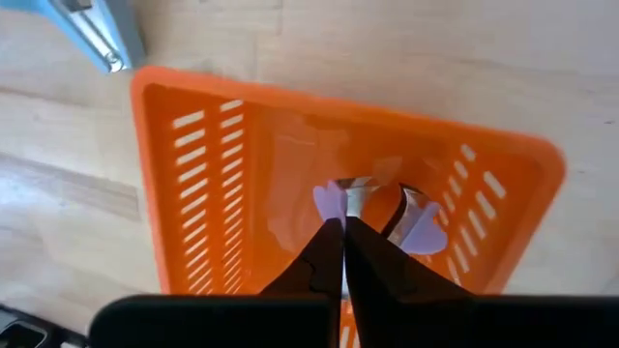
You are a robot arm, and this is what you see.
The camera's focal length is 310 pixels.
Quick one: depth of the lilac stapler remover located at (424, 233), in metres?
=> 0.131 meters
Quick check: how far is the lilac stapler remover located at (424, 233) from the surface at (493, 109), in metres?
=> 0.056 meters
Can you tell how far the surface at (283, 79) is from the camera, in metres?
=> 0.138 meters
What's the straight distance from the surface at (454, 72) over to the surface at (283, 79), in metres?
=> 0.069 meters
